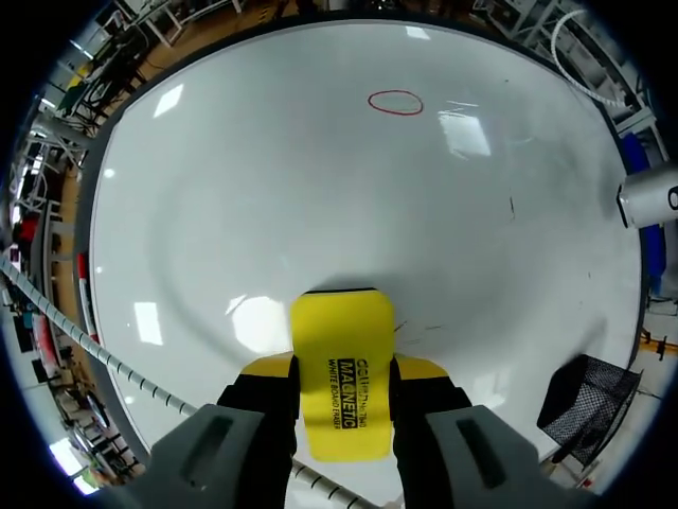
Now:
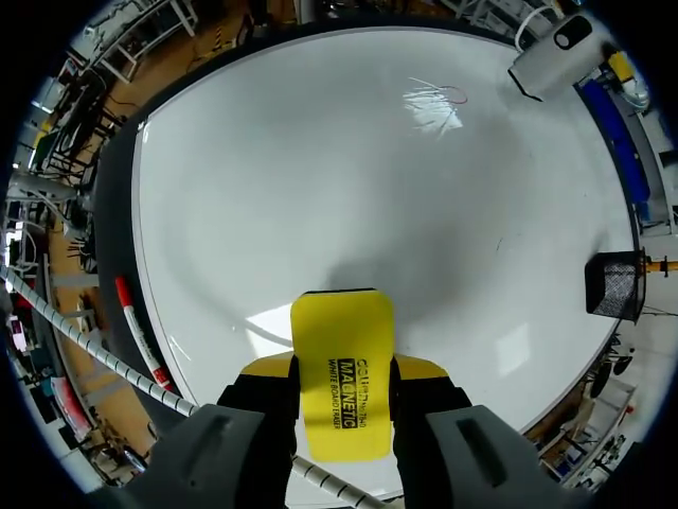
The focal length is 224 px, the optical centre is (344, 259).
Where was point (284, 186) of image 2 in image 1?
[166, 212]
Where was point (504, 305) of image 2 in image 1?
hidden
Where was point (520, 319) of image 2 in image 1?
hidden
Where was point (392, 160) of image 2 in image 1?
[259, 196]
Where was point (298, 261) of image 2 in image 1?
[162, 288]
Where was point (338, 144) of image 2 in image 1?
[215, 171]
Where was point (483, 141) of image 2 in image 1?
[422, 173]
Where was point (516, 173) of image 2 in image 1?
[470, 230]
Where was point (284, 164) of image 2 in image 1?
[172, 189]
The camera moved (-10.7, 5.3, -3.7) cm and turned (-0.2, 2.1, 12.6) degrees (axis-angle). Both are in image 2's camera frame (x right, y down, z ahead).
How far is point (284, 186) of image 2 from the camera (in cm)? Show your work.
Same point in image 1: (166, 212)
Lens distortion: too large to triangulate
Depth ≈ 16.7 cm
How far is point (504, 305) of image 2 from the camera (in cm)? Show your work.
Same point in image 1: hidden, so can't triangulate
Depth ≈ 16.3 cm
